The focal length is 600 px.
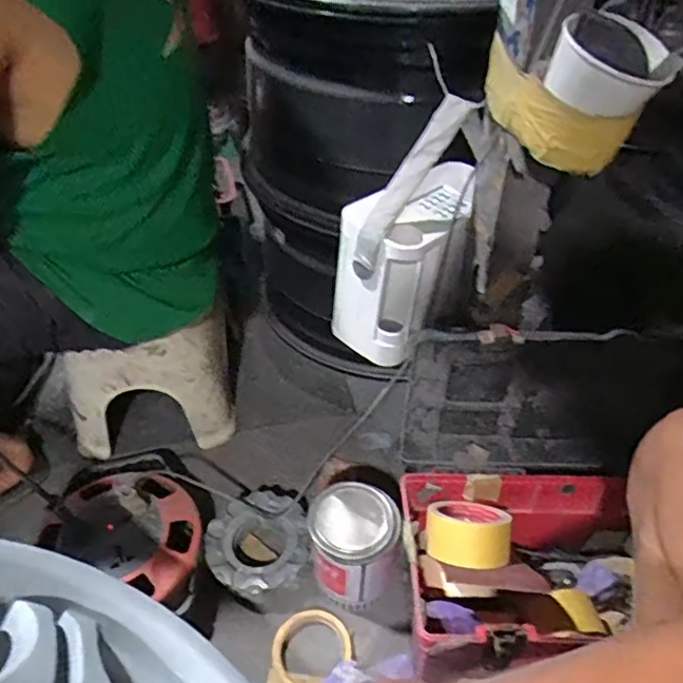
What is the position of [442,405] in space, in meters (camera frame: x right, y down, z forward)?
(0.114, 0.072, 0.682)

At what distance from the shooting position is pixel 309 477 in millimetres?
882

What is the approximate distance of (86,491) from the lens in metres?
0.76

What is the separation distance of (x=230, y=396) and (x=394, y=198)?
49.6 cm

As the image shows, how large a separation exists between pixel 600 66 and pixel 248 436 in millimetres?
710

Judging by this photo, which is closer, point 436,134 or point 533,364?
point 436,134

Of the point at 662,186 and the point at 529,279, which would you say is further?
the point at 662,186

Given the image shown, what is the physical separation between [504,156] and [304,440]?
1.872 ft

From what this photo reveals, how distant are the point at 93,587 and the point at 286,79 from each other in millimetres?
593

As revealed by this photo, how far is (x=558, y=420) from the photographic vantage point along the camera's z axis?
0.69m

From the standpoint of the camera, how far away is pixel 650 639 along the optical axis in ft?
1.25

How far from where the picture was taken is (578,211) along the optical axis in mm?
1174

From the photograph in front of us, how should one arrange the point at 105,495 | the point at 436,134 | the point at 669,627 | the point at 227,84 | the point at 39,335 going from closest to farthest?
1. the point at 669,627
2. the point at 436,134
3. the point at 39,335
4. the point at 105,495
5. the point at 227,84

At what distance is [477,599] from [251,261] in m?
0.72

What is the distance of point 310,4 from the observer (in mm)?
659

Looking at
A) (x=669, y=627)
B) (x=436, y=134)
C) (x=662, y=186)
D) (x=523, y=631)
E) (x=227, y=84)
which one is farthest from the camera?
(x=227, y=84)

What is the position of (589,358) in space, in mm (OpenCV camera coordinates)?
(259, 18, 628)

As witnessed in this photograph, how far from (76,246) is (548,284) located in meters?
1.09

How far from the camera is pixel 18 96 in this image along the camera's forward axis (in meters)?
0.51

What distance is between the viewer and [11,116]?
52.4cm

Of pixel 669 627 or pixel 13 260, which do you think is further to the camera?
pixel 13 260

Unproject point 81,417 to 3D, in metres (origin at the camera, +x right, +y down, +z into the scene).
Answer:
(-0.372, 0.109, 0.863)

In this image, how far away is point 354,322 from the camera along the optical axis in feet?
2.11
